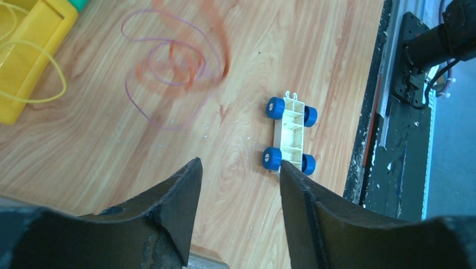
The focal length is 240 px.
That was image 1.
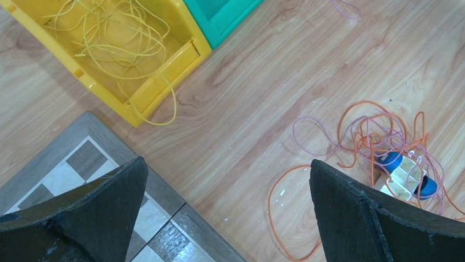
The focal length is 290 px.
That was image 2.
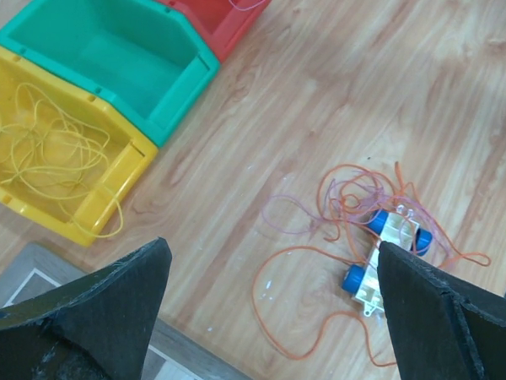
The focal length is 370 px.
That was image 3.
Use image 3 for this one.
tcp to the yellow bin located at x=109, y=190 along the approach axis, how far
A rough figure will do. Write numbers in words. one hundred thirty-nine millimetres
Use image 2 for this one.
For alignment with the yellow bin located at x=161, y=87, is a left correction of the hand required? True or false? true
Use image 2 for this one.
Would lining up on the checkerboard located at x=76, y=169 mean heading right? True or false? false
